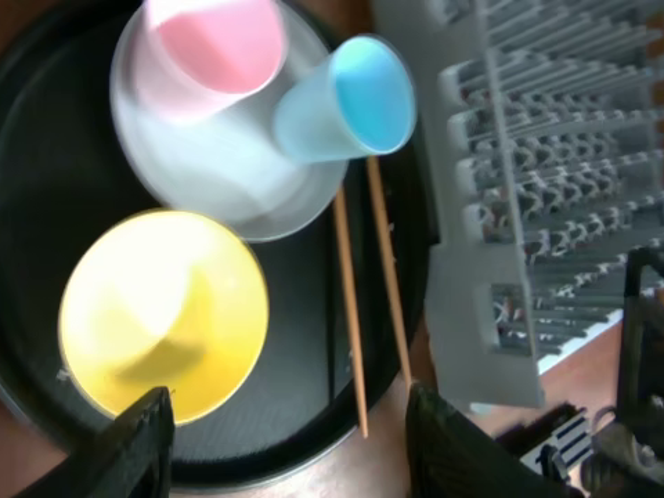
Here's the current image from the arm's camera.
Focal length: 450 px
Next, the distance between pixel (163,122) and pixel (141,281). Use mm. 108
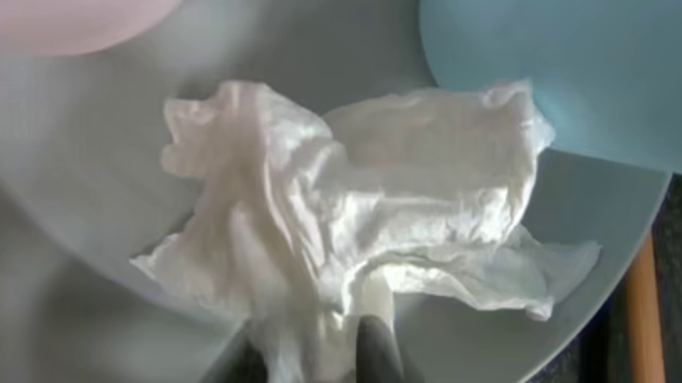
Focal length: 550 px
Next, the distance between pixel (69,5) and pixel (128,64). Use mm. 16
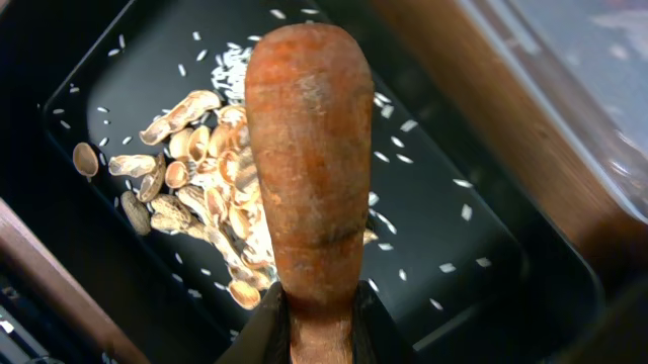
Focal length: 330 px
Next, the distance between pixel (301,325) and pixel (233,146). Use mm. 115
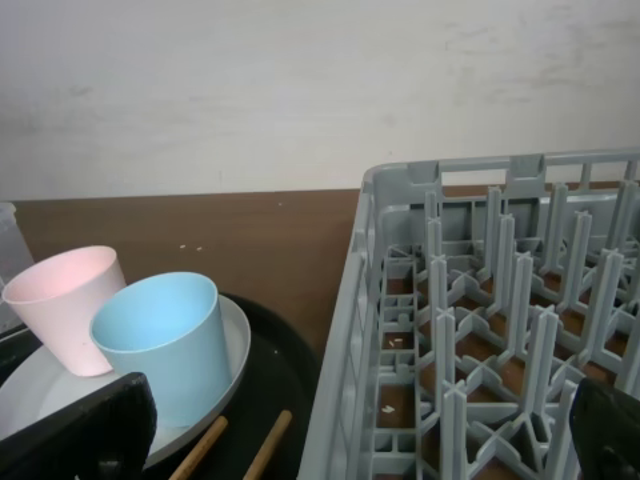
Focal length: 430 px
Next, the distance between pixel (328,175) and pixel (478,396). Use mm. 423
